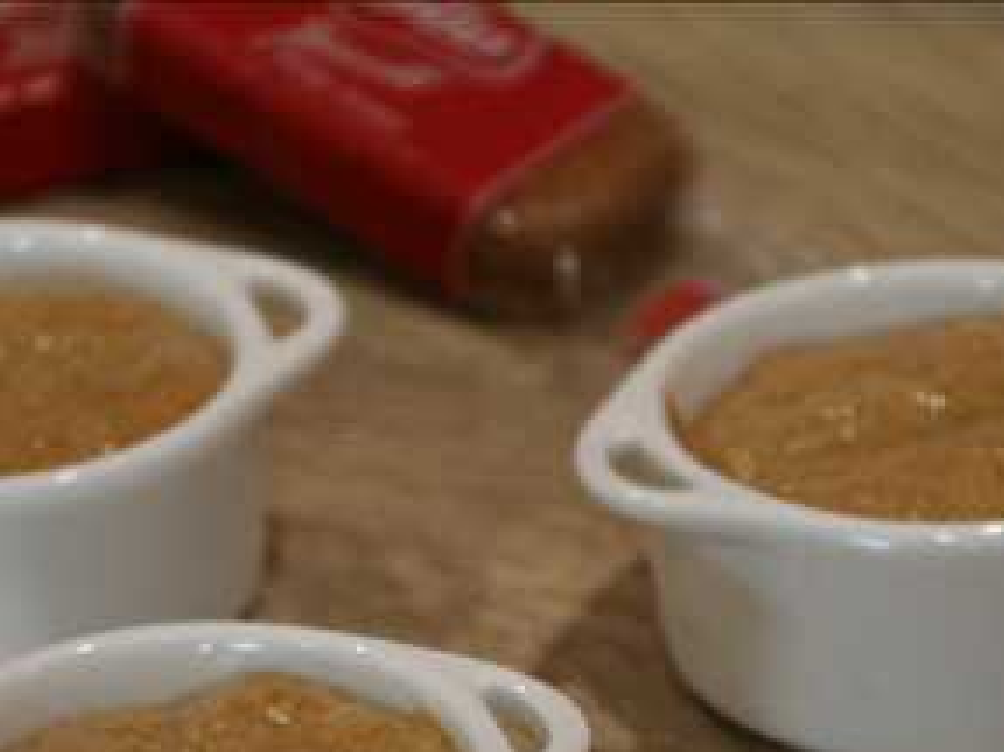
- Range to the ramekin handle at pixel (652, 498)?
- about 27.3in
